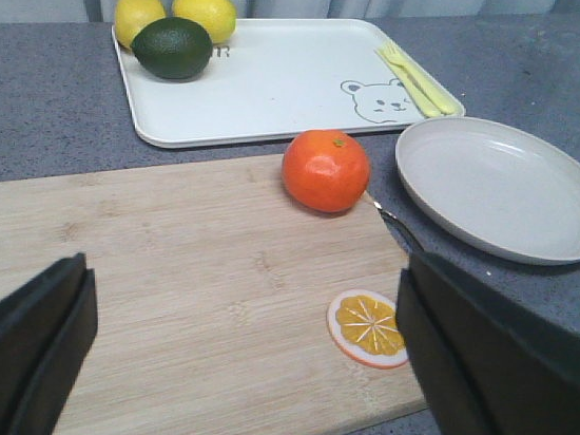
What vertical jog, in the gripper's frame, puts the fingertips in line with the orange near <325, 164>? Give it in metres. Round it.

0.07 meters down

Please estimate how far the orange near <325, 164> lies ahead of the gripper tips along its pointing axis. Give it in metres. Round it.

0.28 meters

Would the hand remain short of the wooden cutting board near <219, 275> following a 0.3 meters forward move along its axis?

no

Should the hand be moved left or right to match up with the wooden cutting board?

left

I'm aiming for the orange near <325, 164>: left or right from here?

right

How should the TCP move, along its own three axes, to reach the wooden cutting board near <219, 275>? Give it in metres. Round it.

0.02 meters to the left, 0.12 meters down, 0.21 meters forward

